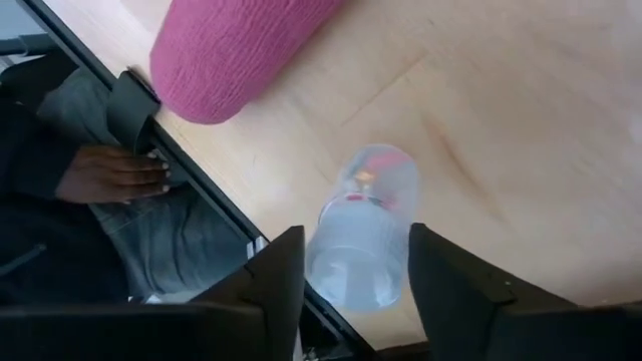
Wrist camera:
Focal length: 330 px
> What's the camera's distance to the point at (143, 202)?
52.3 centimeters
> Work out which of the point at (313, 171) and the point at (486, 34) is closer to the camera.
the point at (486, 34)
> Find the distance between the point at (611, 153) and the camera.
10.2 centimeters
